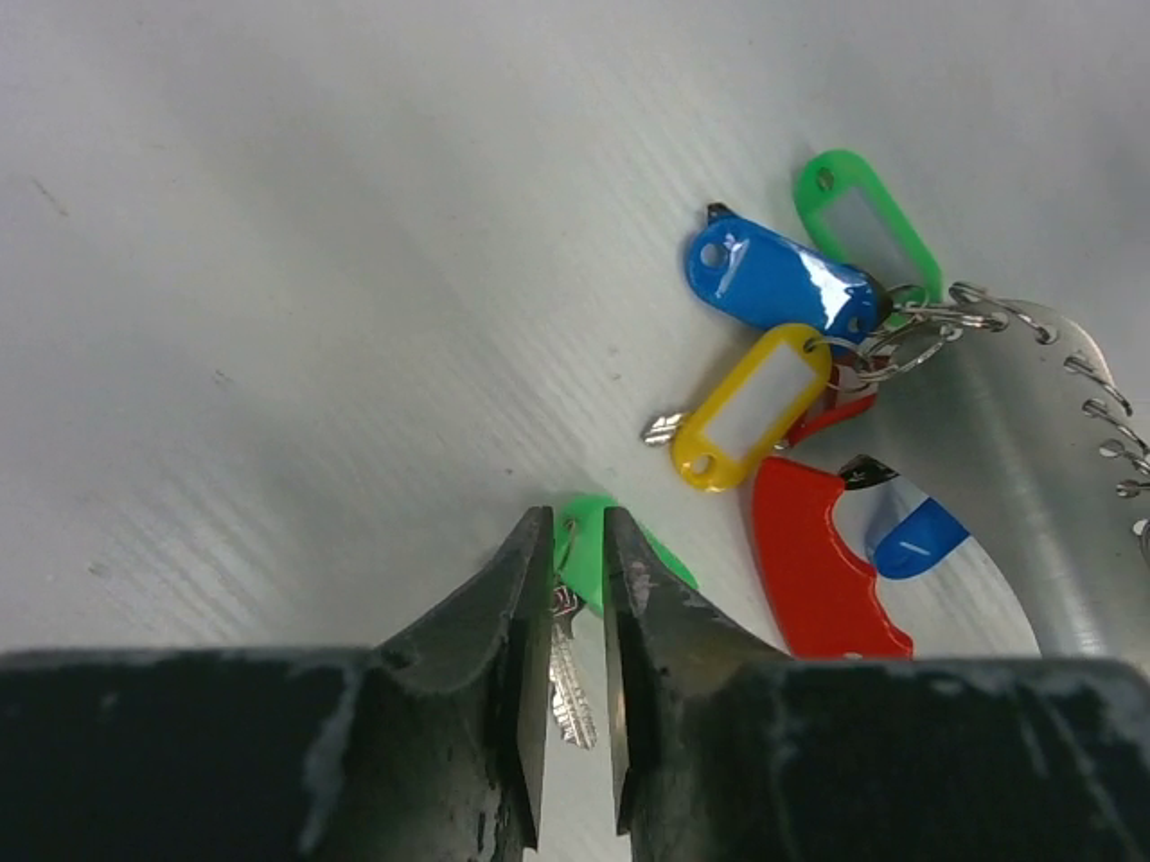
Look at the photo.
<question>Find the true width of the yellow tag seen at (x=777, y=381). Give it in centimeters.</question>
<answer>2.0 cm</answer>
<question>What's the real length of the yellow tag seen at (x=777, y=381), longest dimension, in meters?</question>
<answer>0.047 m</answer>
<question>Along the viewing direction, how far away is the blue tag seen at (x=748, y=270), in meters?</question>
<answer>0.170 m</answer>
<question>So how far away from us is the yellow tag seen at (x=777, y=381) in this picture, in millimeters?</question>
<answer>171 mm</answer>
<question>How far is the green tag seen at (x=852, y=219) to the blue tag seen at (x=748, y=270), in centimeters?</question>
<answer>3.3 cm</answer>
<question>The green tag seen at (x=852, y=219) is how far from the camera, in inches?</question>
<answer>7.0 in</answer>
